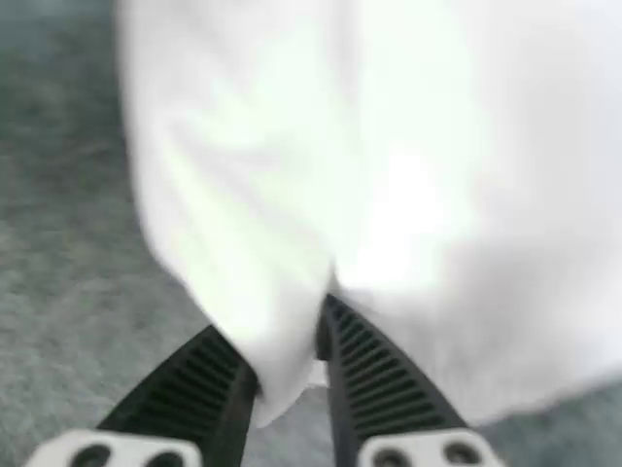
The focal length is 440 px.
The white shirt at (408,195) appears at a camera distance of 116 millimeters.
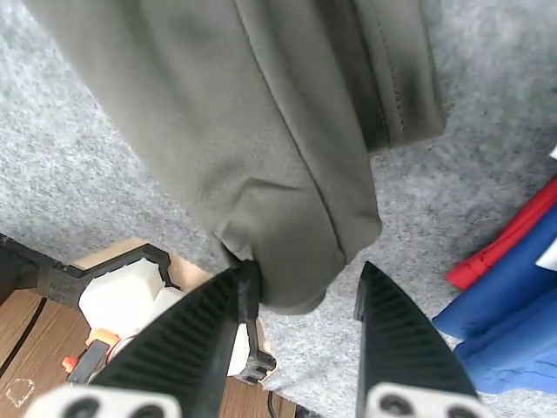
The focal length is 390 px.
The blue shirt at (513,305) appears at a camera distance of 155 millimeters.
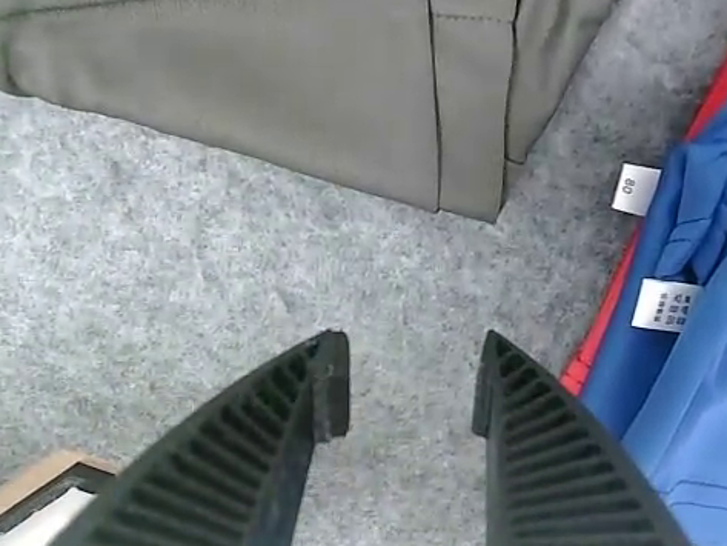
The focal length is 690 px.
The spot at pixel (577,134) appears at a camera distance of 209 millimeters.
